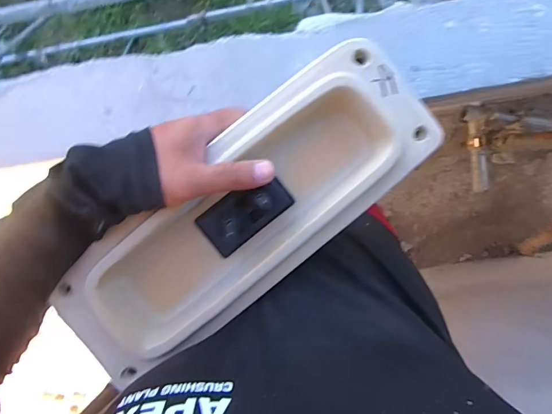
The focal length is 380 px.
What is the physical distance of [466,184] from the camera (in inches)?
55.84

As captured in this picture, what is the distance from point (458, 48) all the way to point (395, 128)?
229 millimetres

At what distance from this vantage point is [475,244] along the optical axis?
1442mm

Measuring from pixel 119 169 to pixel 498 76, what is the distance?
44.2 centimetres

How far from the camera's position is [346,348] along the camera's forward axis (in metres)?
0.270

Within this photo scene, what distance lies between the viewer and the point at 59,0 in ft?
4.146

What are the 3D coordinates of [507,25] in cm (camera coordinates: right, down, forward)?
(27.2, -21.4, 44.8)

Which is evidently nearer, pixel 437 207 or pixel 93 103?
pixel 93 103

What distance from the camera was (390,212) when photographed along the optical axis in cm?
145.3

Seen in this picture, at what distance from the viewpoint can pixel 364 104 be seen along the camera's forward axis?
31.2 centimetres

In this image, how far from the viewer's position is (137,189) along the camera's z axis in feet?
0.875

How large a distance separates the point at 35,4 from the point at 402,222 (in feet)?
5.252

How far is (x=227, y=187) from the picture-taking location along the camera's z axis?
0.280 metres

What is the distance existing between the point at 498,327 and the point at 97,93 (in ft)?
3.541

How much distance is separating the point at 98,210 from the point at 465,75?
17.15 inches

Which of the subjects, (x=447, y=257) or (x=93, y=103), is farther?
(x=447, y=257)

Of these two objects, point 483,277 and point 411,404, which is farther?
point 483,277

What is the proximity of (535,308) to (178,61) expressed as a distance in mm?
1136

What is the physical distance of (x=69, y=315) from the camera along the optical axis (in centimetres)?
29.8

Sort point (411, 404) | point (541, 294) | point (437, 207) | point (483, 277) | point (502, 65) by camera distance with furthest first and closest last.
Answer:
point (437, 207) → point (483, 277) → point (541, 294) → point (502, 65) → point (411, 404)

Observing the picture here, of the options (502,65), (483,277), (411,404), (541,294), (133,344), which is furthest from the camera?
(483,277)

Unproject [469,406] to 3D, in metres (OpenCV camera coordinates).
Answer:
(0.112, 0.116, 0.228)

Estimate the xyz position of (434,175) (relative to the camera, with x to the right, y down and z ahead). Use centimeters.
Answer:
(59.5, -12.0, 143.9)
